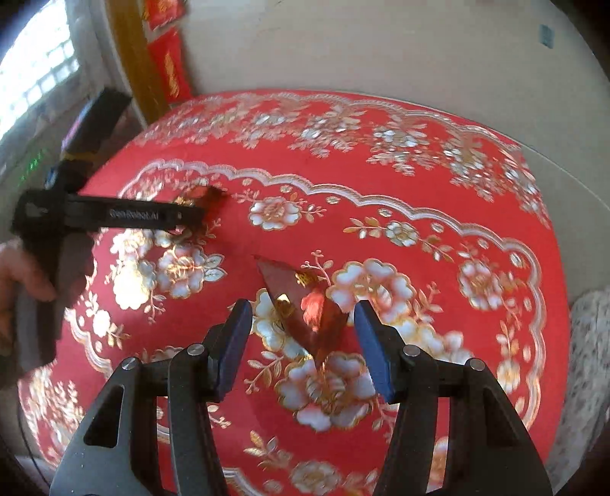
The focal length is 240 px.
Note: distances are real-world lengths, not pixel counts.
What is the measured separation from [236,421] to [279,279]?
0.335ft

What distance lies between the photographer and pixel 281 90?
43.8cm

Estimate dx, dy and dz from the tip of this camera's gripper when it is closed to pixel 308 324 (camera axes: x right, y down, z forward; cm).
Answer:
(0.2, 0.4, -0.7)

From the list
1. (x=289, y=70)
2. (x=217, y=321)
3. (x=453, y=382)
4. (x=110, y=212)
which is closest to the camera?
(x=453, y=382)

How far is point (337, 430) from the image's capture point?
4.46 inches

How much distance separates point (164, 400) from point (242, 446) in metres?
0.07

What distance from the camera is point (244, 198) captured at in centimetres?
23.8

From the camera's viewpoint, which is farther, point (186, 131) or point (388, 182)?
point (186, 131)

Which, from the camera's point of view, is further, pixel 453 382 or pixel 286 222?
pixel 286 222

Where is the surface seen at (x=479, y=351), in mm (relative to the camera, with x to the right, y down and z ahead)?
(130, 75, 124)

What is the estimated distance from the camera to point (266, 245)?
7.84 inches

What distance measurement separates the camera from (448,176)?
0.23 meters

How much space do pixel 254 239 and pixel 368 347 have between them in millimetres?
142

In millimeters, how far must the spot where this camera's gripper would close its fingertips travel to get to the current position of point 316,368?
43

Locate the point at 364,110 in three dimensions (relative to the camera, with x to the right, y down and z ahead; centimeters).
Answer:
(10.6, -23.7, 34.0)

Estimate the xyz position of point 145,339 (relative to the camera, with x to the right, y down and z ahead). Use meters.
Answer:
(-0.134, 0.077, 0.158)

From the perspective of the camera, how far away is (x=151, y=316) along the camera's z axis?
6.69 inches

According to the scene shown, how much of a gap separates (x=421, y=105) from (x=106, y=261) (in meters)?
0.57

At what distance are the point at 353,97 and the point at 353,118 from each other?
0.11 metres

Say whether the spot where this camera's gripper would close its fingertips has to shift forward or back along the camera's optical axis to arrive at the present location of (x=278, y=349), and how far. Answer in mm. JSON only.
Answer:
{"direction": "forward", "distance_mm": 20}

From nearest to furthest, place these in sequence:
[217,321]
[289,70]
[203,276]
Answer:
[217,321] → [203,276] → [289,70]

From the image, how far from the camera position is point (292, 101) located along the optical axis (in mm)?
387

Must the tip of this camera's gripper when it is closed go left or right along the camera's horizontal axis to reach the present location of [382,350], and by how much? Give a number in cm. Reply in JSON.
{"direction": "right", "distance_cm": 2.9}

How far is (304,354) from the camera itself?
5.72 inches

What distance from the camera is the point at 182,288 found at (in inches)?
7.21

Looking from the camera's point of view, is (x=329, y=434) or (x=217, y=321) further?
(x=217, y=321)

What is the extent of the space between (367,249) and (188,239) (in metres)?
0.17
